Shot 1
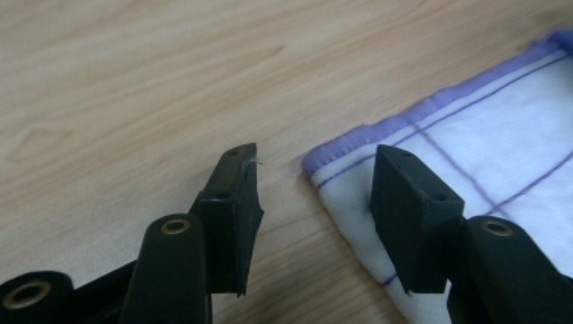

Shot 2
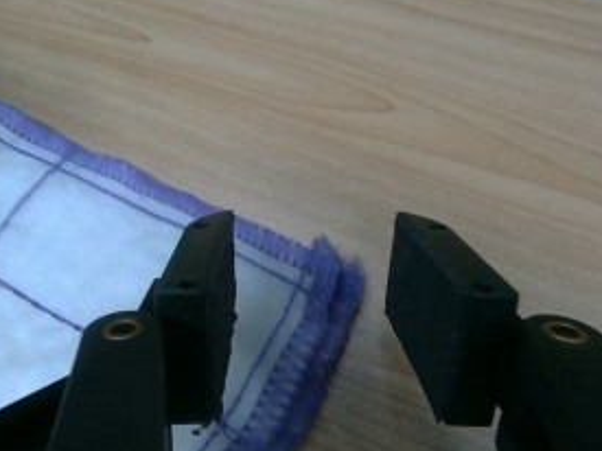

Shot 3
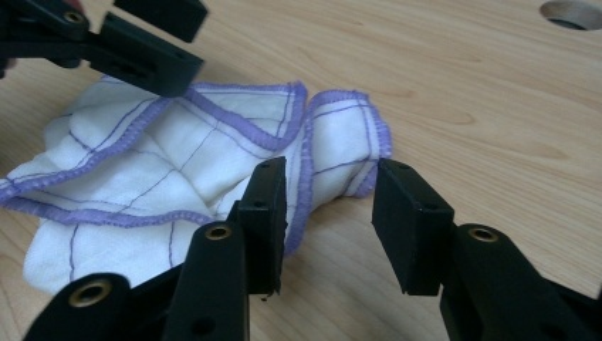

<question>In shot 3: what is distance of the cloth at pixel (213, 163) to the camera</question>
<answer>About 157 mm.</answer>
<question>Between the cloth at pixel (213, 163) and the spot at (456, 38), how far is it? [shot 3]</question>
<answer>They're about 215 mm apart.</answer>
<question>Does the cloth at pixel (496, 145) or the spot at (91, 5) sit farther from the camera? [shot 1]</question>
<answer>I'd go with the spot at (91, 5).</answer>
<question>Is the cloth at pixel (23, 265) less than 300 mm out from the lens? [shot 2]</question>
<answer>yes</answer>
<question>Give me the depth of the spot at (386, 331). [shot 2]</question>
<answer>The camera is 117 mm from the spot at (386, 331).</answer>
